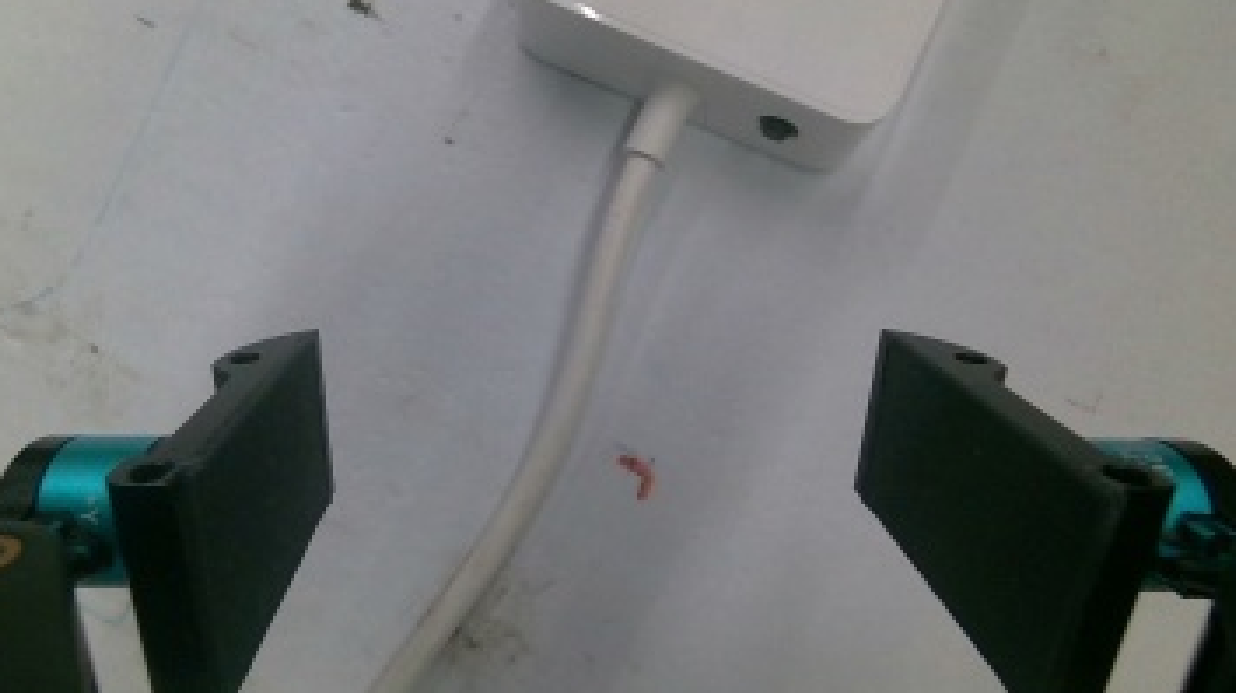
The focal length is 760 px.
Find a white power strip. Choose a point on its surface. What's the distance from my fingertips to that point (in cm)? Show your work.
Where the fingertips would meet: at (596, 384), depth ≈ 11.2 cm
White power strip: at (789, 29), depth ≈ 15.3 cm
Ahead = object depth - fingertip depth = 15.3 - 11.2 = 4.1 cm
Right of the fingertips ≈ 4.3 cm
Down from the fingertips ≈ -7.1 cm
Total distance = √(ahead² + right² + down²) = √(4.1² + 4.3² + (-7.1)²) = 9.3 cm
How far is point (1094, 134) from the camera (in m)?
0.175
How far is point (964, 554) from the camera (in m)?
0.087
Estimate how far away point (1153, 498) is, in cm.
6.6
